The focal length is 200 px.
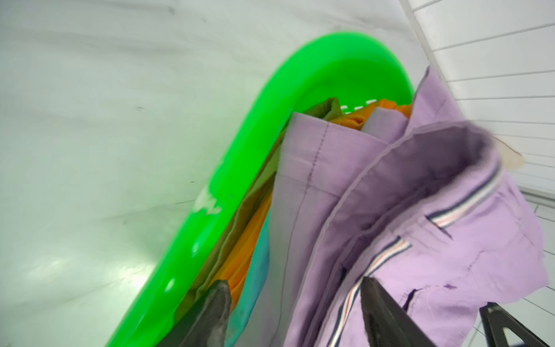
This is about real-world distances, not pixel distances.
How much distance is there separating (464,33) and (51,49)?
38.9 cm

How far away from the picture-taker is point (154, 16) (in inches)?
5.08

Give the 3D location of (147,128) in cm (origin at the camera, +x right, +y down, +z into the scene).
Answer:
(-9.2, -3.0, 14.4)

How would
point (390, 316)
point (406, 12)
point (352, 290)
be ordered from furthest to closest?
1. point (406, 12)
2. point (352, 290)
3. point (390, 316)

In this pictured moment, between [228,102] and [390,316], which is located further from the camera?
[228,102]

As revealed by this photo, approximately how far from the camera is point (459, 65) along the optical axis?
27.8 cm

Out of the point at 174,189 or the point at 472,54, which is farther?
the point at 472,54

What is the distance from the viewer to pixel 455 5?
21.5 cm

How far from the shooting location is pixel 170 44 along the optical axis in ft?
0.449

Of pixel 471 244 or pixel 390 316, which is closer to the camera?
pixel 390 316

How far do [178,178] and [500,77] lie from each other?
16.46 inches

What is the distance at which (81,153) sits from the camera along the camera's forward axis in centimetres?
13.0

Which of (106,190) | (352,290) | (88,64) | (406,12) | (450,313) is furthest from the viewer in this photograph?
(406,12)

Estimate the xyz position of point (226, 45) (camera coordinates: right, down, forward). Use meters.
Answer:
(-0.039, -0.092, 0.153)

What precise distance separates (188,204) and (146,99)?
0.265ft

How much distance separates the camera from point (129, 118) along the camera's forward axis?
0.137m

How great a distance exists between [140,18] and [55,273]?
6.63 inches

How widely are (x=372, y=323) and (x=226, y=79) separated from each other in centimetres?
16.7

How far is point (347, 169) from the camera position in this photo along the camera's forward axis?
0.091 m

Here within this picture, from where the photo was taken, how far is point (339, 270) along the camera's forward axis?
0.088 meters

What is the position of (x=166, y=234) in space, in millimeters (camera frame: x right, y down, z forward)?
(-93, 48, 170)

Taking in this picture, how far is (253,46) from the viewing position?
0.534ft

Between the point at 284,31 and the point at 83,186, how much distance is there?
7.30 inches
